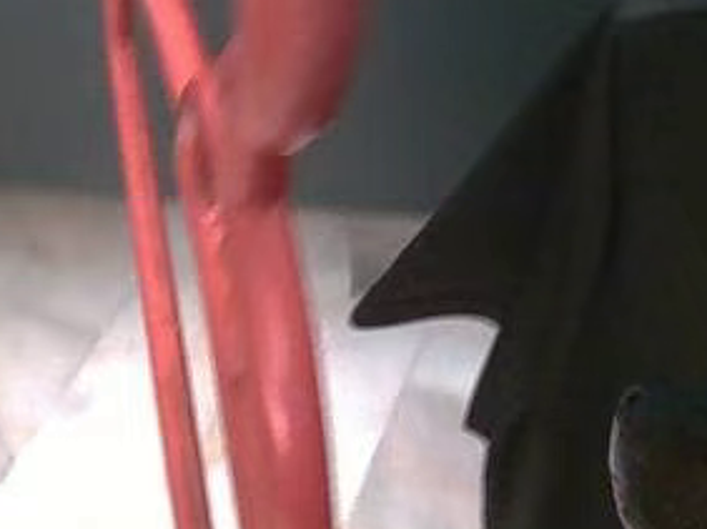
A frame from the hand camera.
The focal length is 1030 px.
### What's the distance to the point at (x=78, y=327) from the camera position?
About 39.8 in from the camera.

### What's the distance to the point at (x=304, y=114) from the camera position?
About 3.1 in from the camera.

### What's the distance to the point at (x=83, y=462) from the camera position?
About 35.6 in from the camera.

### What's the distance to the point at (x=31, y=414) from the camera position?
About 36.9 in from the camera.

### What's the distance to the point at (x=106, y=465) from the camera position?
About 35.6 in from the camera.

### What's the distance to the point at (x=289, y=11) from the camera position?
About 2.9 in from the camera.

